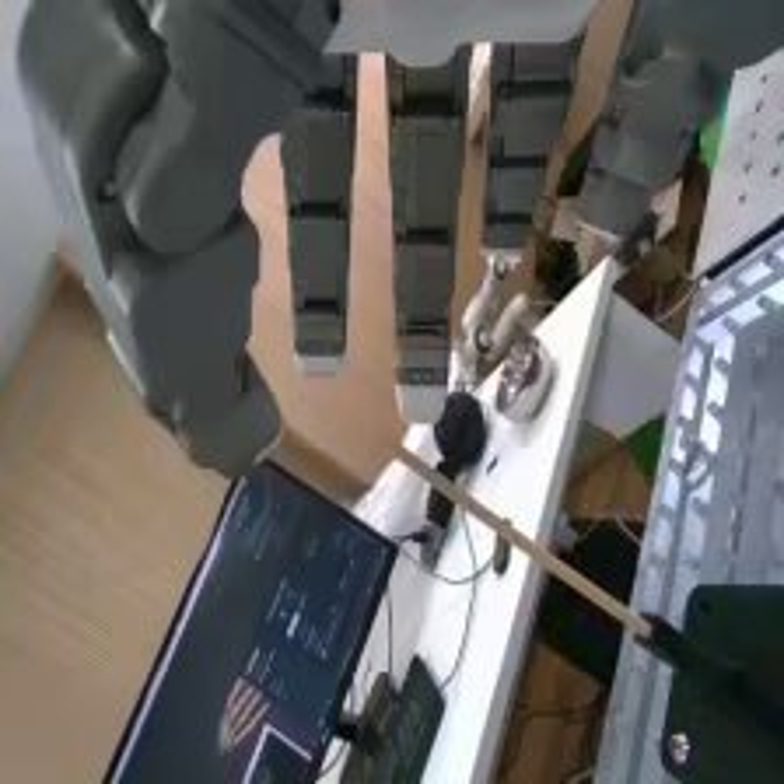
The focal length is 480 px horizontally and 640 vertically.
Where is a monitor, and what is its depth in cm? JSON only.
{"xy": [250, 677], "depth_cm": 83.9}
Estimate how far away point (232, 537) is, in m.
0.89
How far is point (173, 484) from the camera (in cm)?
249.9
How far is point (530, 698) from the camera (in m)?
1.71
